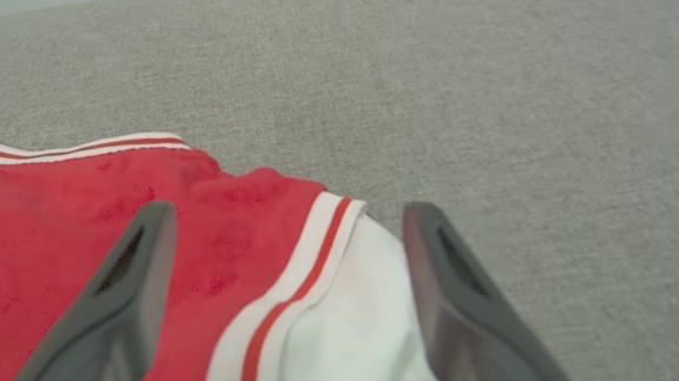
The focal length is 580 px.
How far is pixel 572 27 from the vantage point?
29.8 cm

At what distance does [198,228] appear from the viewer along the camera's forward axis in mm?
184

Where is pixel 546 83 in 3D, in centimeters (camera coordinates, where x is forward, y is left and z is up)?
(26.4, -9.1, 4.8)

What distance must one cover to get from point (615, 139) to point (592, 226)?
0.049m

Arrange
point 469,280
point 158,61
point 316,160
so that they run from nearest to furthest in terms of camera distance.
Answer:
1. point 469,280
2. point 316,160
3. point 158,61

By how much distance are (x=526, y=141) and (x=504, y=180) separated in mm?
25

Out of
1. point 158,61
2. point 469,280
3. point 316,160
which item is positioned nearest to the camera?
point 469,280

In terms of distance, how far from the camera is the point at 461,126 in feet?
0.800

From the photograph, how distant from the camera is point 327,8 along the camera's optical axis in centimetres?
32.7

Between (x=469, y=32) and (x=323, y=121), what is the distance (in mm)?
100

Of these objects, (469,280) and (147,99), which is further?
(147,99)

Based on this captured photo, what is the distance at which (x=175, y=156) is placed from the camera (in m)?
0.212

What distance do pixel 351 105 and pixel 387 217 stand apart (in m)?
0.067

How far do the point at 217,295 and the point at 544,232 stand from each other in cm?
11.5

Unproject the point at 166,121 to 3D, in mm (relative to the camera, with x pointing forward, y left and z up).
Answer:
(253, 79, 31)

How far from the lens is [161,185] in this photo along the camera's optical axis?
0.198m

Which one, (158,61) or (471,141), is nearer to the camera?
(471,141)

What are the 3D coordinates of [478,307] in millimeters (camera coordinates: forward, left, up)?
(84, -20, -17)

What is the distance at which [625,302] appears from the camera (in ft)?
0.617

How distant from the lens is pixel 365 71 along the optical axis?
274 millimetres

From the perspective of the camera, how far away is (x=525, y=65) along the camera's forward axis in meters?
0.274

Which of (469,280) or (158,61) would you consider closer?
(469,280)

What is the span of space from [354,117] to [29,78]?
0.588 ft
